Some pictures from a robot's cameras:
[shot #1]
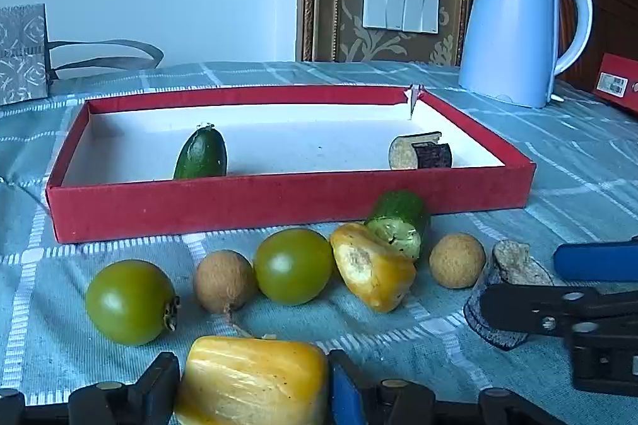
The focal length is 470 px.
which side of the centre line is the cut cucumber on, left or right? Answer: left
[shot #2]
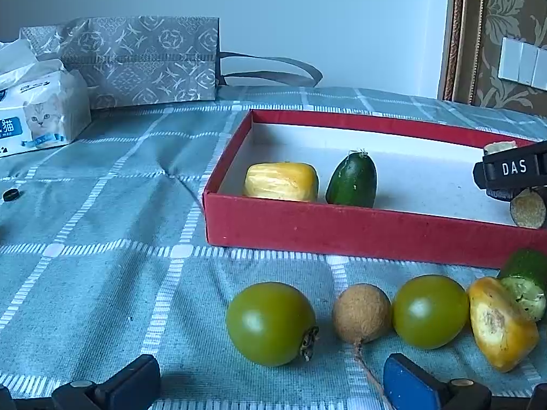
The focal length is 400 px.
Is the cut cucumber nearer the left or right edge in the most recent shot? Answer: right
